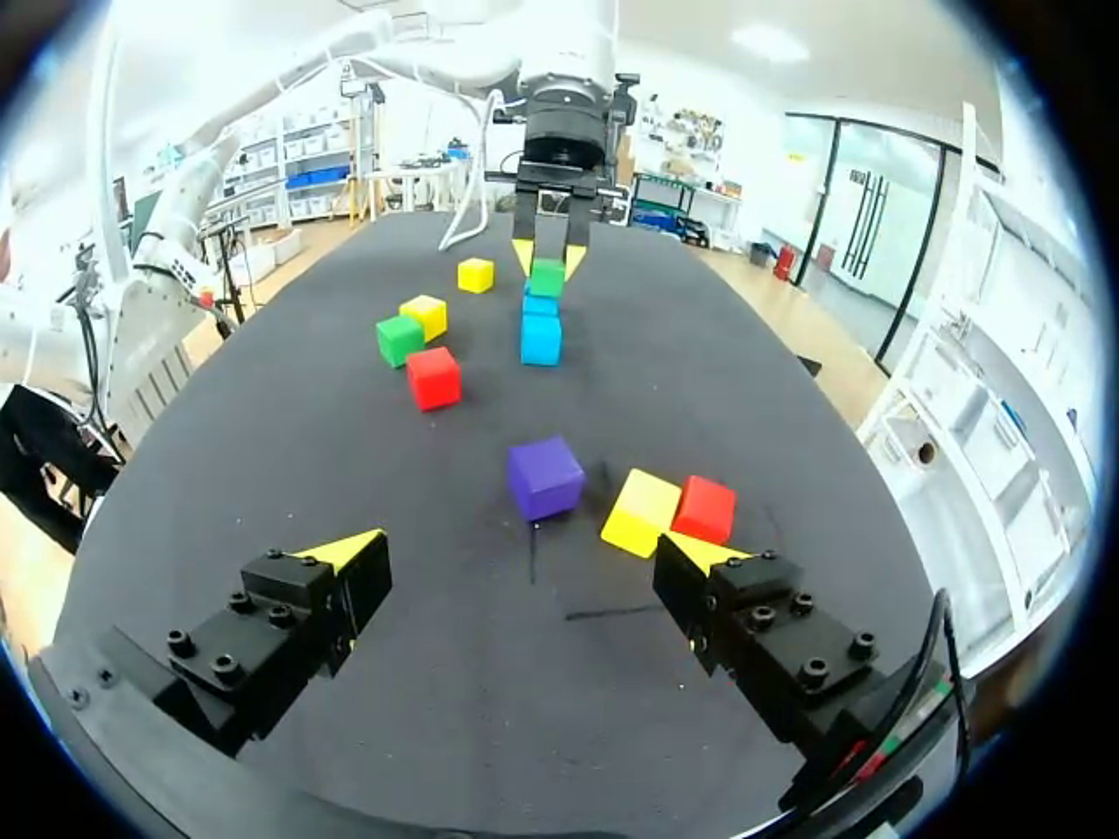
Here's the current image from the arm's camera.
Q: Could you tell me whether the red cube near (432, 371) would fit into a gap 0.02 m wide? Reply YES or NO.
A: NO
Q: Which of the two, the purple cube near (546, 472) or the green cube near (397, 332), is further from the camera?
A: the green cube
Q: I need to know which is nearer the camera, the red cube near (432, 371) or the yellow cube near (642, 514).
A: the yellow cube
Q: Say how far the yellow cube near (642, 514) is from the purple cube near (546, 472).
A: 0.051 m
